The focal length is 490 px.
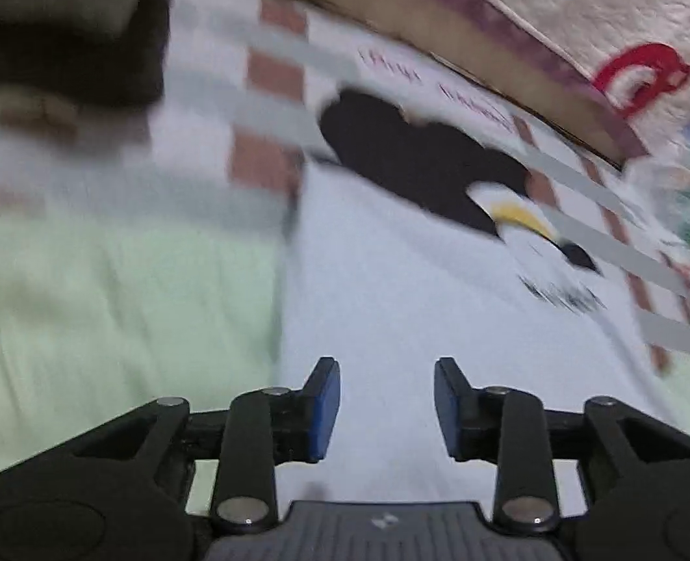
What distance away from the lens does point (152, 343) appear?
262 mm

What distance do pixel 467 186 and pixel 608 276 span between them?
278 millimetres

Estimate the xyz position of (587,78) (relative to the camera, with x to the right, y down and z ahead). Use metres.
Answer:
(0.418, -0.351, 0.718)

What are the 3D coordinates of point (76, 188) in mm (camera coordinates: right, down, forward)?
(-200, -65, 317)

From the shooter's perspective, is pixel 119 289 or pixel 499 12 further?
pixel 499 12

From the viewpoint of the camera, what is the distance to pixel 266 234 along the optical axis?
0.382m

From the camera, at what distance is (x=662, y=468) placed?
6.2cm

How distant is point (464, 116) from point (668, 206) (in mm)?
552

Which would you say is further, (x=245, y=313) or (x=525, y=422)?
(x=245, y=313)

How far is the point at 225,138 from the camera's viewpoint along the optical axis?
412mm

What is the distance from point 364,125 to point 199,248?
29.1cm

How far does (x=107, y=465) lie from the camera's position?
0.227ft

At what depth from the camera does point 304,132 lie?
18.31 inches

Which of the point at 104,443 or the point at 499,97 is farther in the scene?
the point at 499,97

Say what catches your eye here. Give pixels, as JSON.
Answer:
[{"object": "white shirt", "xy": [442, 311]}]

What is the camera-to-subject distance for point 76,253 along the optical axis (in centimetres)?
25.5

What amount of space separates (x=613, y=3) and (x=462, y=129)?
35.4 cm

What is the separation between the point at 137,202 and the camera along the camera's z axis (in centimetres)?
33.9
